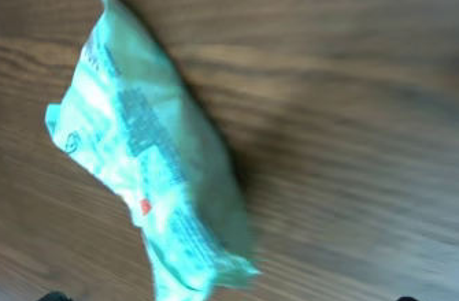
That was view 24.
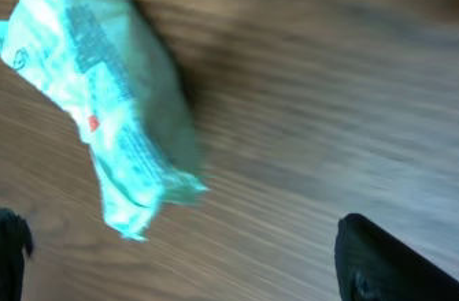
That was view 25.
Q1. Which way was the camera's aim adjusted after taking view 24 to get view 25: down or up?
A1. Down

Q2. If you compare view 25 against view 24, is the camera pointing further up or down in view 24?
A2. Up

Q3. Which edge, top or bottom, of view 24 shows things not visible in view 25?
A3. Top

